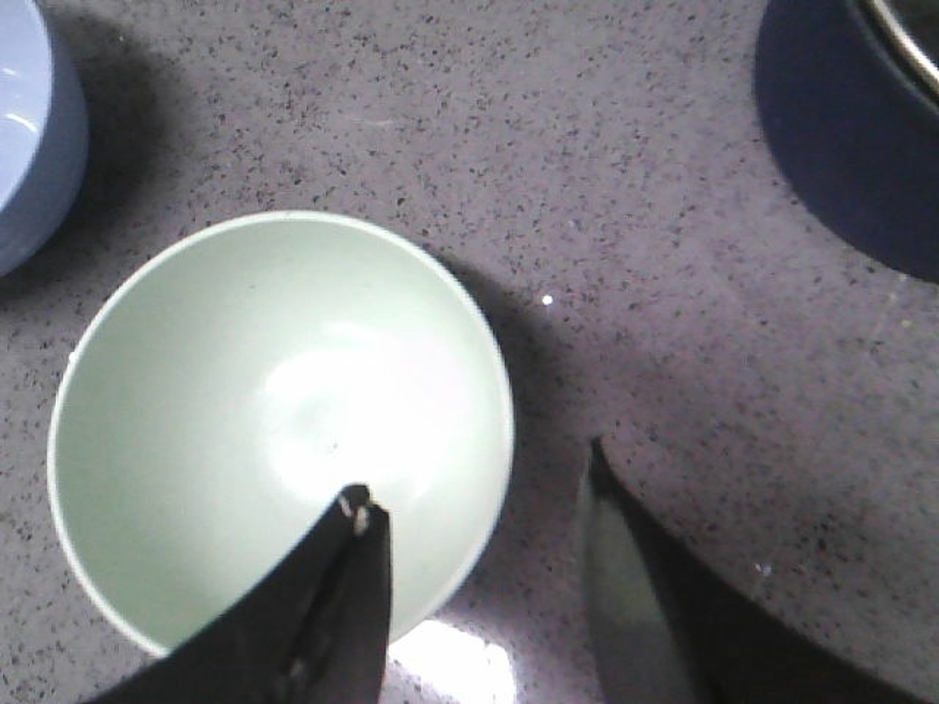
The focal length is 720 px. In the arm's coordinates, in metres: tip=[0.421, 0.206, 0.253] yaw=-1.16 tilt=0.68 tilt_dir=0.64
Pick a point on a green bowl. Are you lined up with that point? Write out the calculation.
Green bowl: pixel (280, 426)
Spot straight below the gripper: (546, 542)
Gap right in the image ≈ -0.090 m
Gap up in the image ≈ 0.042 m
Image right, in the arm's axes = (cos(yaw), sin(yaw)) = (cos(-1.16), sin(-1.16)) = (0.399, -0.917)
Image up, in the arm's axes = (-sin(yaw), cos(yaw)) = (0.917, 0.399)
Move = gap right × image right + gap up × image up = -0.090 × (0.399, -0.917) + 0.042 × (0.917, 0.399) = (0.003, 0.099) m
New position = tip + move = (0.421, 0.206) + (0.003, 0.099) = (0.424, 0.305) m
Length of the move = √(0.003² + 0.099²) = 0.099 m
Lined up (within 0.02 m)? 0.099 ≥ 0.02, so no
